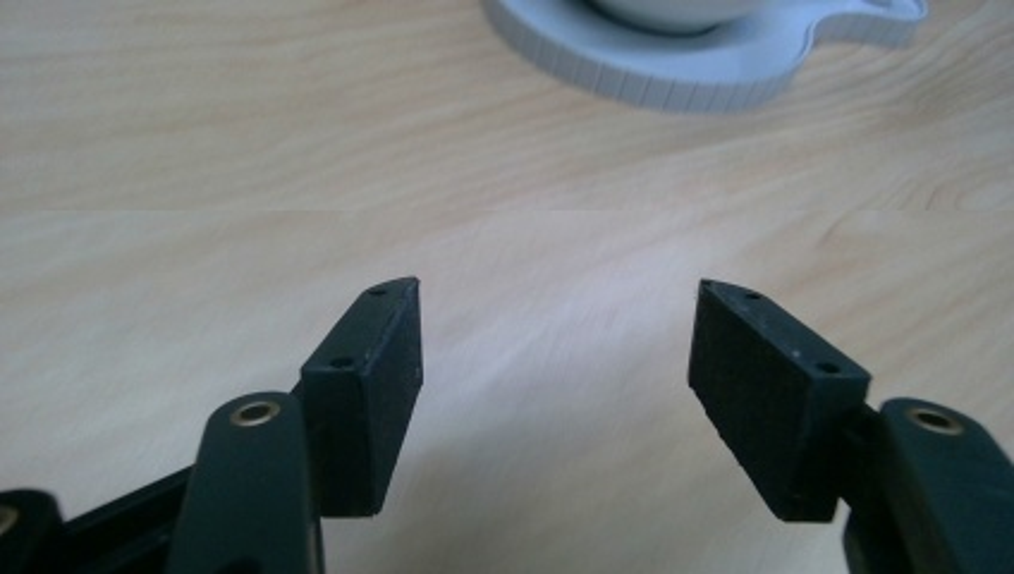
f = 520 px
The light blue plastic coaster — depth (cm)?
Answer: 23.6 centimetres.
